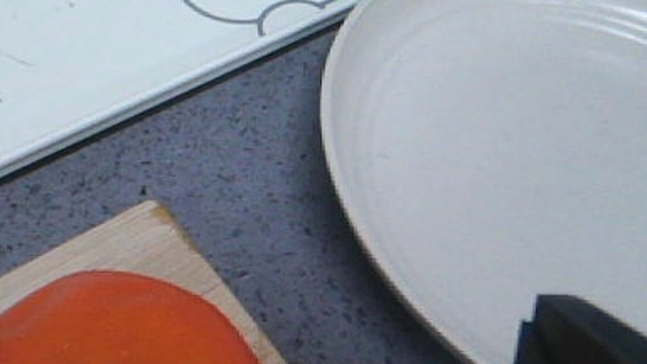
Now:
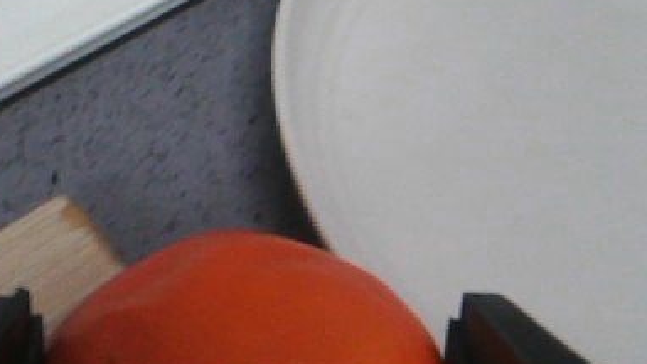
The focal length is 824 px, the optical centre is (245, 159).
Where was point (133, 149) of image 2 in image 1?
[206, 172]
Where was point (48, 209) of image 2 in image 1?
[140, 209]
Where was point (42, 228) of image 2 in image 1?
[137, 220]
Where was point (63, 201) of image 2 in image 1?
[153, 203]
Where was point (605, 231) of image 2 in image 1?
[600, 255]
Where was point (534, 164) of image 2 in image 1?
[539, 199]
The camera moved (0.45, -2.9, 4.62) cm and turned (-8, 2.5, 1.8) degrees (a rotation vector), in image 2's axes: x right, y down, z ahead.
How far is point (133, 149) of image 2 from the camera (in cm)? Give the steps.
In image 1: (206, 172)
Lens distortion: small
Corrected for the turn = (206, 172) rotated by (8, -2.5, -1.8) degrees = (168, 58)
Disparity in y = 58 - 149 = -91 px
Pixels from centre = 58 - 159 = -101 px
Depth = (focal length * move down - pixels from centre * move ahead) / disparity = (824 * (-2.9) - (-101) * 4.62) / (-91) = (-2389.6 - (-466.62)) / (-91) = -1922.98 / (-91) = 21.1 cm
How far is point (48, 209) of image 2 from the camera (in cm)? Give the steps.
In image 1: (140, 209)
Lens distortion: small
Corrected for the turn = (140, 209) rotated by (8, -2.5, -1.8) degrees = (103, 98)
Disparity in y = 98 - 209 = -111 px
Pixels from centre = 98 - 159 = -61 px
Depth = (focal length * move down - pixels from centre * move ahead) / disparity = (824 * (-2.9) - (-61) * 4.62) / (-111) = (-2389.6 - (-281.82)) / (-111) = -2107.78 / (-111) = 19.0 cm
